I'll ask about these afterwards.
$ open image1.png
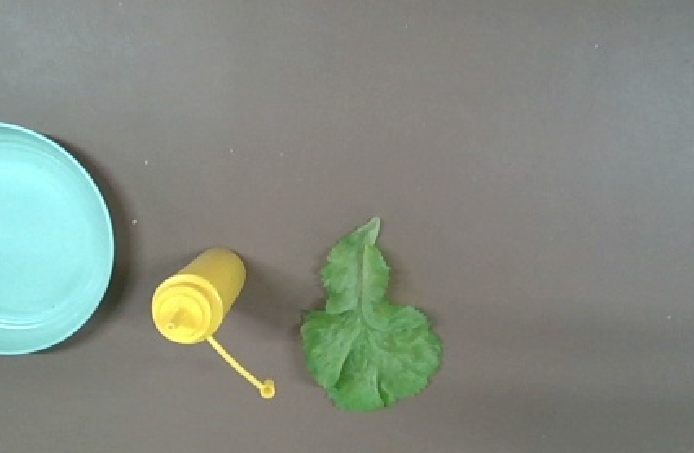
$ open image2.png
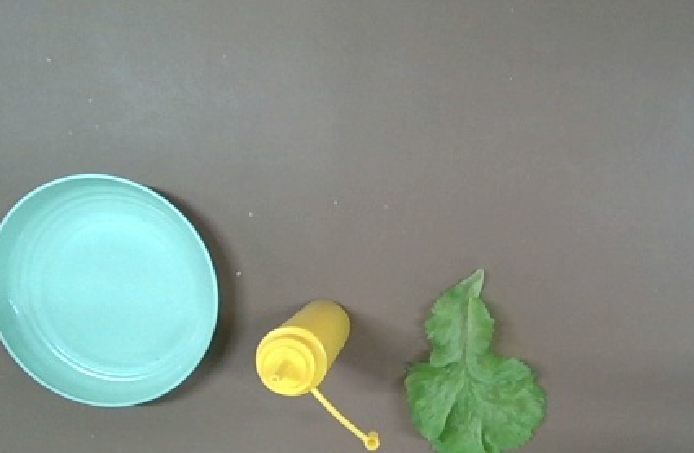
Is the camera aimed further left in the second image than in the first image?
yes

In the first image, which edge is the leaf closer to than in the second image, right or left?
left

